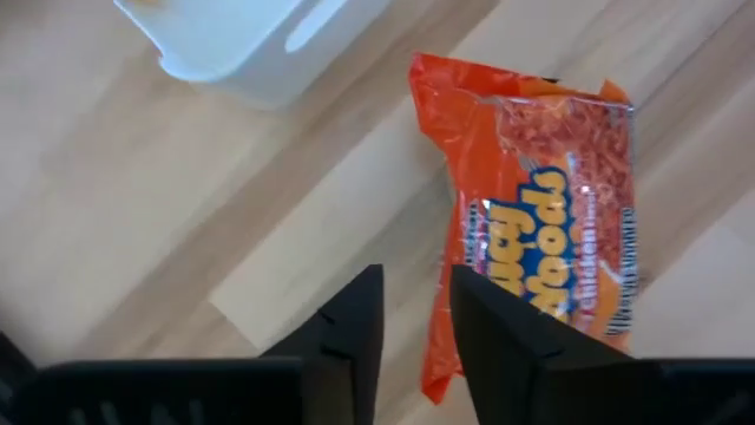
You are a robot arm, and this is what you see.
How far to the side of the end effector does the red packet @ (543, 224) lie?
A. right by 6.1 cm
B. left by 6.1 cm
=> A. right by 6.1 cm
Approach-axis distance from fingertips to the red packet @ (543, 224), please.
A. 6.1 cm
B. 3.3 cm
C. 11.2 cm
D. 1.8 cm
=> A. 6.1 cm
